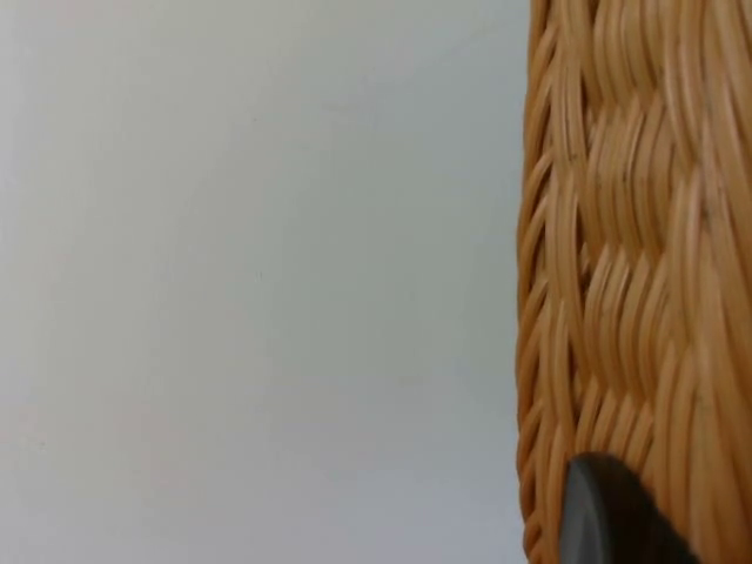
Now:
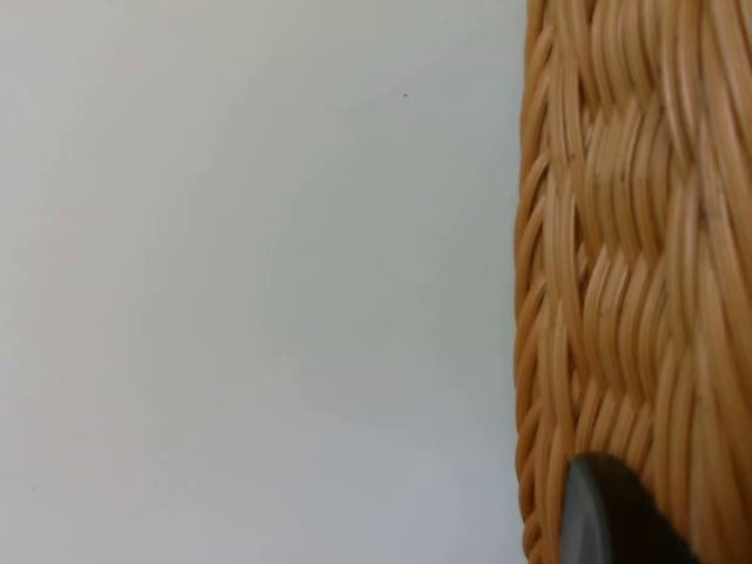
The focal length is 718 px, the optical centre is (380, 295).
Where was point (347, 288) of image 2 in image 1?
[231, 161]
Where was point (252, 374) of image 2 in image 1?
[132, 245]
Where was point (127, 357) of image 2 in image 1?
[0, 225]
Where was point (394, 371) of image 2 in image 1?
[287, 246]
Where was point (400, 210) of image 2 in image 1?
[284, 84]
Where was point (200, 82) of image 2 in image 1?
out of view
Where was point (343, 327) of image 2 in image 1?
[229, 200]
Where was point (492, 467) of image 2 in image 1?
[402, 345]
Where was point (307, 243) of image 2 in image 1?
[185, 116]
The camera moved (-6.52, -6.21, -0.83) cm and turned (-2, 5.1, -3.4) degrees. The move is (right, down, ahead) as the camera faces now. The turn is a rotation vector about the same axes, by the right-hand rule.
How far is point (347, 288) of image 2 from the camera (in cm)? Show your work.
Match in image 1: (231, 161)
Lens distortion: small
With the camera's turn undone = (231, 161) rotated by (2, -5.1, 3.4) degrees = (171, 121)
Parallax in x = 171 - 347 = -176 px
Pixels from centre = 171 - 380 = -209 px
Depth = (focal length * move right - pixels from centre * move ahead) / parallax = (718 * (-6.52) - (-209) * (-0.83)) / (-176) = (-4681.36 - 173.47) / (-176) = -4854.83 / (-176) = 27.6 cm
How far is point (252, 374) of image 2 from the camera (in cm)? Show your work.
Match in image 1: (132, 245)
Lens distortion: small
With the camera's turn undone = (132, 245) rotated by (2, -5.1, 3.4) degrees = (61, 200)
Parallax in x = 61 - 252 = -191 px
Pixels from centre = 61 - 380 = -319 px
Depth = (focal length * move right - pixels from centre * move ahead) / parallax = (718 * (-6.52) - (-319) * (-0.83)) / (-191) = (-4681.36 - 264.77) / (-191) = -4946.13 / (-191) = 25.9 cm
